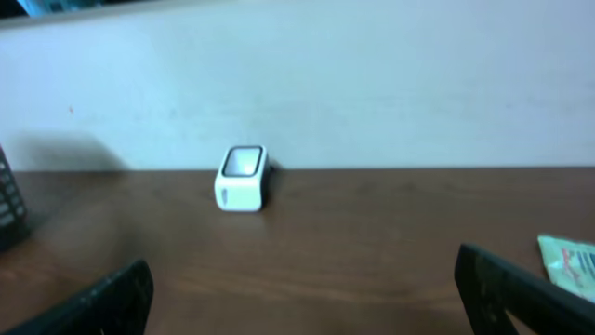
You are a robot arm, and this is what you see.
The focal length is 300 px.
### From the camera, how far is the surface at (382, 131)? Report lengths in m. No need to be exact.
0.63

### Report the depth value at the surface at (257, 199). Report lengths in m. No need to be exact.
0.55

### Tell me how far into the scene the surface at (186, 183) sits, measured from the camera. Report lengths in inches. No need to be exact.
27

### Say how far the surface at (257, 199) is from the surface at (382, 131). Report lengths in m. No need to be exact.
0.29

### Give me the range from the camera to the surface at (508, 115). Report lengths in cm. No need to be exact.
58

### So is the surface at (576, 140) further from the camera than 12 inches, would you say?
Yep

